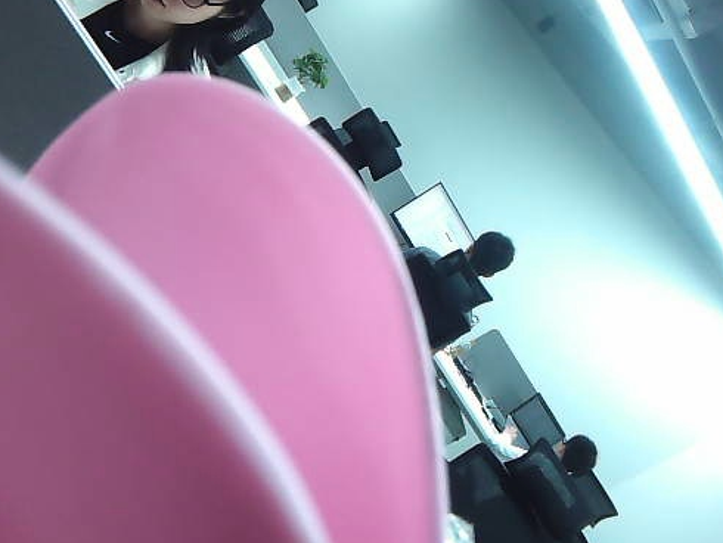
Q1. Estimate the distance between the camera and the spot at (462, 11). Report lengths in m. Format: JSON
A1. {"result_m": 4.19}

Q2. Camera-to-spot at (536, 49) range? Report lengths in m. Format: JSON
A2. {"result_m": 4.23}

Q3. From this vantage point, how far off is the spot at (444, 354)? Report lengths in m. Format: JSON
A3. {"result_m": 4.17}

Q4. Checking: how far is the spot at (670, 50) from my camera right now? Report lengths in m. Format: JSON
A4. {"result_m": 3.78}

